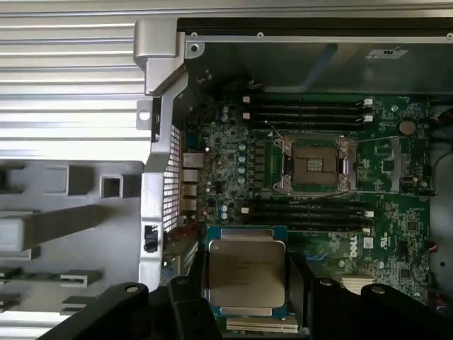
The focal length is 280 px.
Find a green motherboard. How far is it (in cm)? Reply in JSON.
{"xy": [243, 170], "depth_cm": 35.1}
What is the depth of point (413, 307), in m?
0.090
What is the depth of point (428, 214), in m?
0.344
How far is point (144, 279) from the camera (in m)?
0.204
